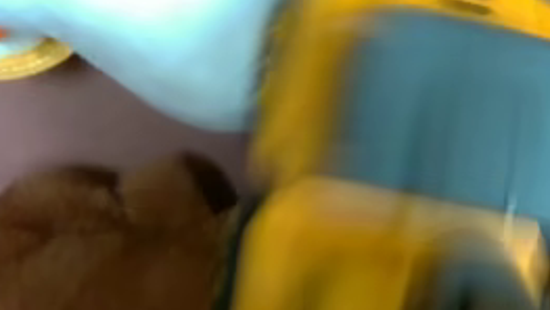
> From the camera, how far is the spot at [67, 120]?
About 0.233 m from the camera.
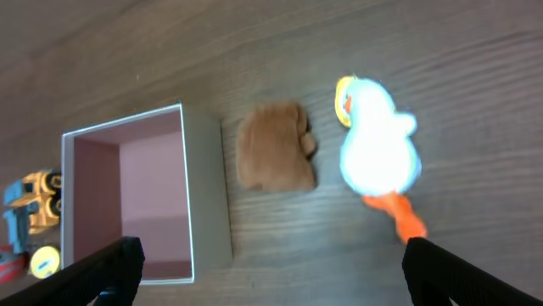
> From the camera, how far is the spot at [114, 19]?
About 0.487 m from the camera.
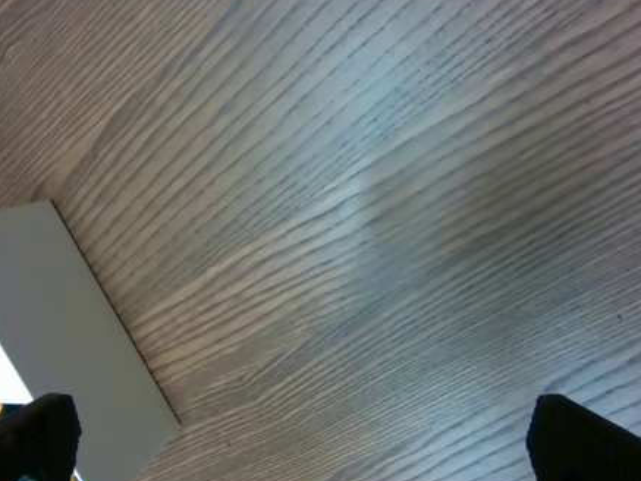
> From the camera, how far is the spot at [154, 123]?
About 0.299 m from the camera.
